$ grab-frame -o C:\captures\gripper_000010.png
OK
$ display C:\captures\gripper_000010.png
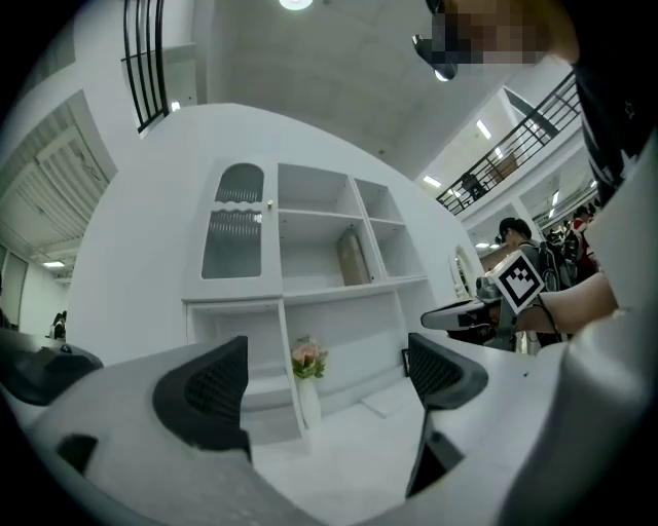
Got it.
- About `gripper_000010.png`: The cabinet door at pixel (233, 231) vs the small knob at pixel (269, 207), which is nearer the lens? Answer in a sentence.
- Comparing the cabinet door at pixel (233, 231) with the small knob at pixel (269, 207), the nearer to the camera is the cabinet door.
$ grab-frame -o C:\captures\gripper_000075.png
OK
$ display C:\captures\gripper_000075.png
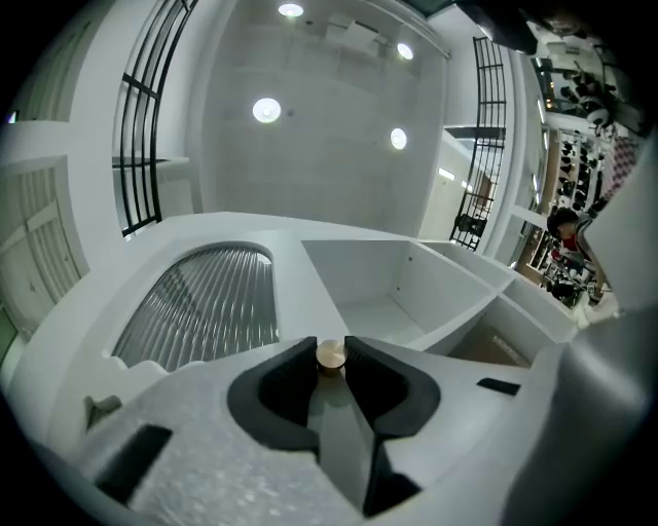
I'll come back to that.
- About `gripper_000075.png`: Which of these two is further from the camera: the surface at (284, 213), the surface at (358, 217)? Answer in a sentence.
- Of the surface at (284, 213) and the surface at (358, 217), the one farther from the camera is the surface at (358, 217).
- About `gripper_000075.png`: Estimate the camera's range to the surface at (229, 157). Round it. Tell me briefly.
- The scene depth at the surface at (229, 157) is 309 centimetres.
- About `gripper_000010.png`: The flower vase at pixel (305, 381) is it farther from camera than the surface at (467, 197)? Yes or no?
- No
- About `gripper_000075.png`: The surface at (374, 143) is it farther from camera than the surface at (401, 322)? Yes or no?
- Yes
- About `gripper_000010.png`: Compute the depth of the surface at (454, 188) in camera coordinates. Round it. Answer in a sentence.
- The range from the camera to the surface at (454, 188) is 373 centimetres.
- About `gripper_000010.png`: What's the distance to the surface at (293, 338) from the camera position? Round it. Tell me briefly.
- The scene depth at the surface at (293, 338) is 62 centimetres.
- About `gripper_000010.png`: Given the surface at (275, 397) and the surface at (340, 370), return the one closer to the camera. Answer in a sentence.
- Of the surface at (275, 397) and the surface at (340, 370), the one in front from the camera's view is the surface at (275, 397).
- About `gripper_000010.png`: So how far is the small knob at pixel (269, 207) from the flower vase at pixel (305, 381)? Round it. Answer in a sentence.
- The small knob at pixel (269, 207) and the flower vase at pixel (305, 381) are 67 centimetres apart.
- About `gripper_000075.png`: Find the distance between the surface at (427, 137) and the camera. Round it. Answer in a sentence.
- The range from the camera to the surface at (427, 137) is 370 centimetres.
